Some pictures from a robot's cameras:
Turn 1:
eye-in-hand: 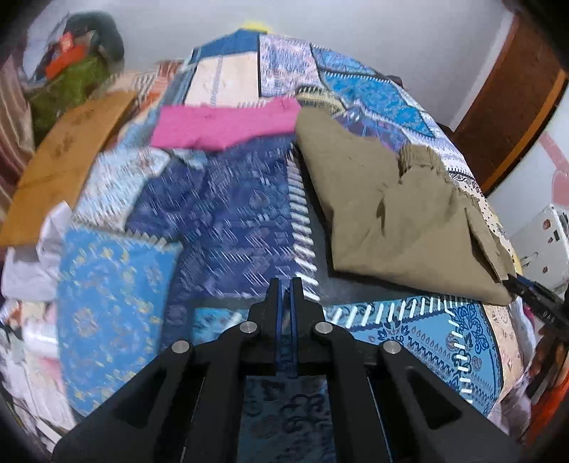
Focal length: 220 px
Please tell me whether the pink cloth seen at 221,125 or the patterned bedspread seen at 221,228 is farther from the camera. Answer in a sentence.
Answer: Seen from the camera, of the pink cloth seen at 221,125 and the patterned bedspread seen at 221,228 the further one is the pink cloth.
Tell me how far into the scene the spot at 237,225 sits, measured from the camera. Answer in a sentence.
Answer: The camera is separated from the spot at 237,225 by 161 mm.
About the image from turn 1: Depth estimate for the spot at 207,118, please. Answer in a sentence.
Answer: The camera is separated from the spot at 207,118 by 347 mm.
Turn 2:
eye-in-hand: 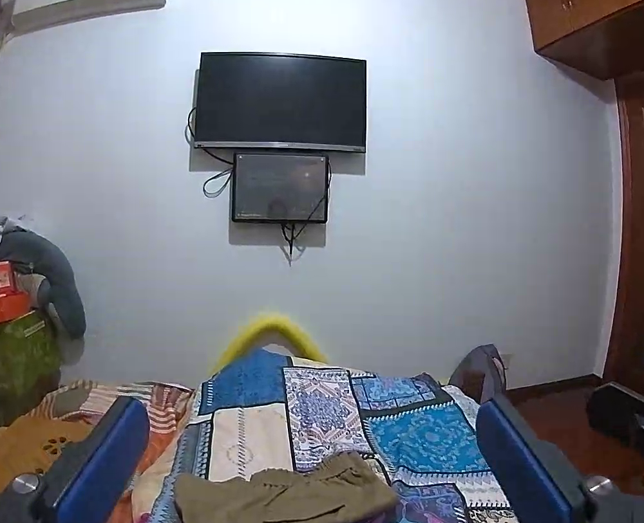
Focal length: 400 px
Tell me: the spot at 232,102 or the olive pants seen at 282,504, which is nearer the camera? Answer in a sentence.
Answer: In this photo, of the spot at 232,102 and the olive pants seen at 282,504, the one closer to the camera is the olive pants seen at 282,504.
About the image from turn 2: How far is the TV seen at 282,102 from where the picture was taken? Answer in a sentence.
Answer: The TV seen at 282,102 lies at roughly 1579 mm from the camera.
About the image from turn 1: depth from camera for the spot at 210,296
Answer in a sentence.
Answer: The camera sees the spot at 210,296 at a depth of 126 mm.
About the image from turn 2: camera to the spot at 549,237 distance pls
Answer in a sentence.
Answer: Looking through the camera, the spot at 549,237 is about 1966 mm away.
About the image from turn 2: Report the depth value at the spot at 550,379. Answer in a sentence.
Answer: Judging by eye, the spot at 550,379 is 2091 mm from the camera.
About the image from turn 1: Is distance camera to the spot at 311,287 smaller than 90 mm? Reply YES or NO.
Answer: NO
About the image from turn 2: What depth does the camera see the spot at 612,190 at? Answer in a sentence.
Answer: Looking through the camera, the spot at 612,190 is about 2036 mm away.
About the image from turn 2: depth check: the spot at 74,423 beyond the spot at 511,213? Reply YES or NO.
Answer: NO
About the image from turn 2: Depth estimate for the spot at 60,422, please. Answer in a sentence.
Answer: The image puts the spot at 60,422 at a depth of 757 mm.
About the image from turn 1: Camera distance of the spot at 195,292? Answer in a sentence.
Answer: Judging by eye, the spot at 195,292 is 132 mm from the camera.
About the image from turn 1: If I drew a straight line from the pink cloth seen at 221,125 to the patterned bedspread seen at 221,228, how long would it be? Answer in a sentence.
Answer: The segment joining the pink cloth seen at 221,125 and the patterned bedspread seen at 221,228 has a length of 252 mm.
